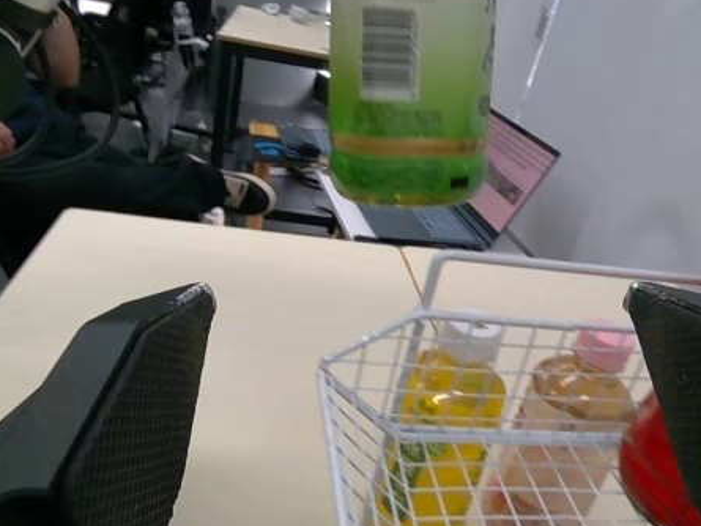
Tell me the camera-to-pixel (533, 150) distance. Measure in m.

Around 1.042 m.

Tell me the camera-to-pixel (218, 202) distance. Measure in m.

Around 1.290 m.

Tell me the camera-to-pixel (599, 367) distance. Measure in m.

Around 0.323 m.

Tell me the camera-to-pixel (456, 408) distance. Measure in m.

Around 0.310 m.

